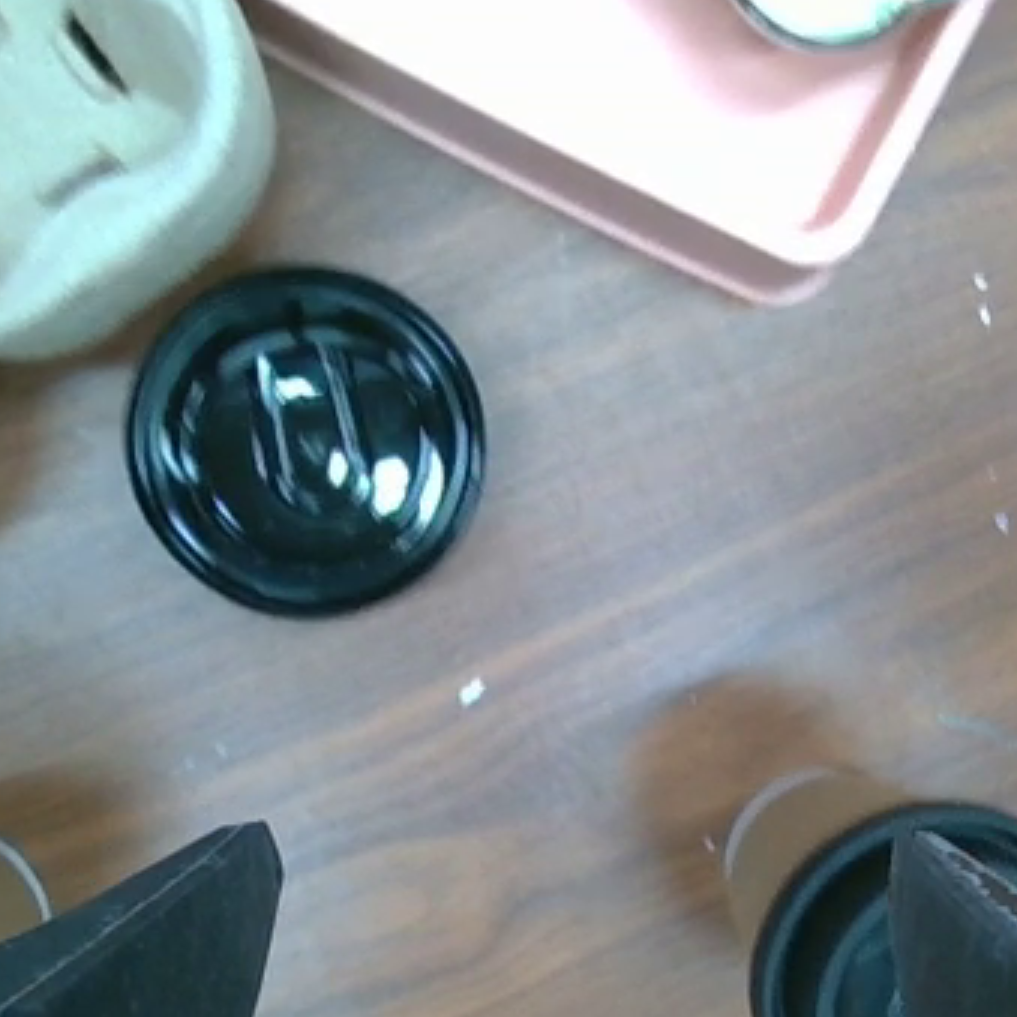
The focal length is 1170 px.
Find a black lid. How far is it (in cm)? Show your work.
Location: (307, 418)
Edge pixels: (130, 441), (481, 441)
Size in pixels = 481 - 130 = 351 px
Physical size ~ 8.8 cm
Distance from the camera = focal length * physical size / size in pixels = 1170 * 8.8 / 351 = 29.3 cm
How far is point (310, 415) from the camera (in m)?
0.310
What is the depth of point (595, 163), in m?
0.294
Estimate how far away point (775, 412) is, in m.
0.352
